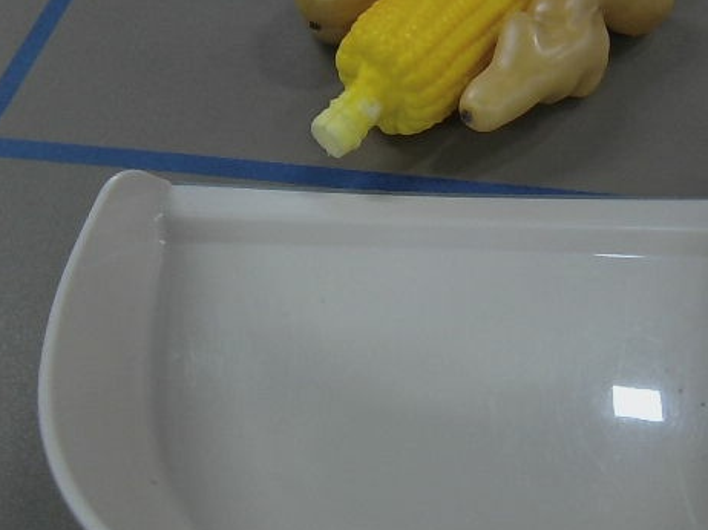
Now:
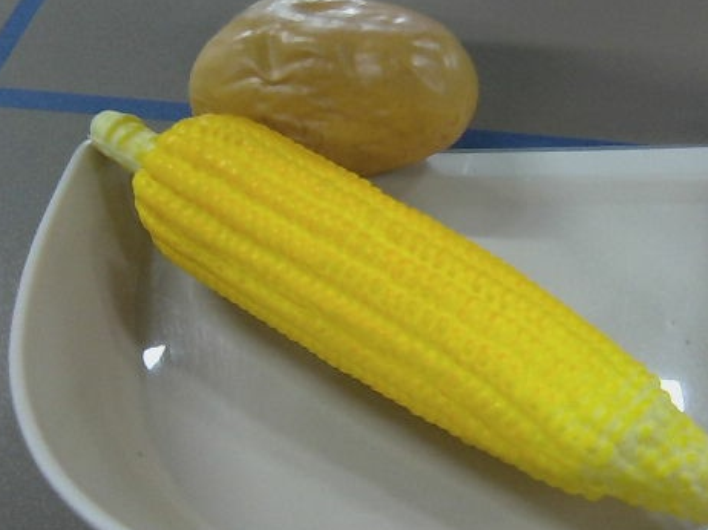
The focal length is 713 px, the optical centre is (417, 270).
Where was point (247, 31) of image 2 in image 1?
moved
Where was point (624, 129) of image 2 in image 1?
[615, 177]
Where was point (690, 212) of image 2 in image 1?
[681, 260]
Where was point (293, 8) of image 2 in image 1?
moved
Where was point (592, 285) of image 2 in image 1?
[587, 334]
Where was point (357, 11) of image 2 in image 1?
moved
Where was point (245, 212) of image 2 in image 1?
moved
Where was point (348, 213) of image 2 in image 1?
moved
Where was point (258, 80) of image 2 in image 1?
moved
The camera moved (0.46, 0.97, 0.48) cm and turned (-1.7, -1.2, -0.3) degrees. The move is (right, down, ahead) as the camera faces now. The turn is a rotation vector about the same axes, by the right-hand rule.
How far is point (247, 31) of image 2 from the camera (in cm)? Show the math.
Match in image 1: it moved, so can't triangulate
Estimated depth ≈ 21.9 cm
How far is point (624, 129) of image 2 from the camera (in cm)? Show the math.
Match in image 1: (615, 177)
Lens distortion: small
Corrected for the turn = (615, 177) rotated by (1.7, 1.2, 0.3) degrees = (633, 156)
Parallax in y = 156 - 129 = 27 px
Pixels from centre = 156 - 270 = -114 px
Depth = (focal length × move down - pixels from centre × move ahead) / parallax = (713 × 0.97 - (-114) × 0.48) / 27 = (691.61 - (-54.72)) / 27 = 746.33 / 27 = 27.6 cm
